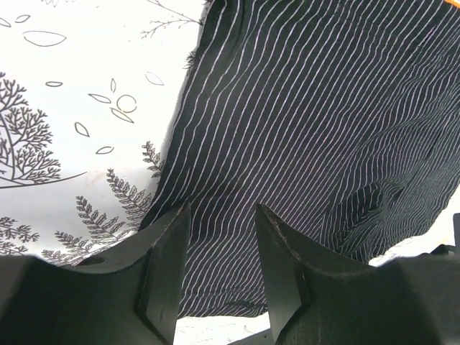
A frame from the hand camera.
Q1. does the fabric seen at x=318, y=114 fall within 0.12m of gripper tips
Answer yes or no.
A1. yes

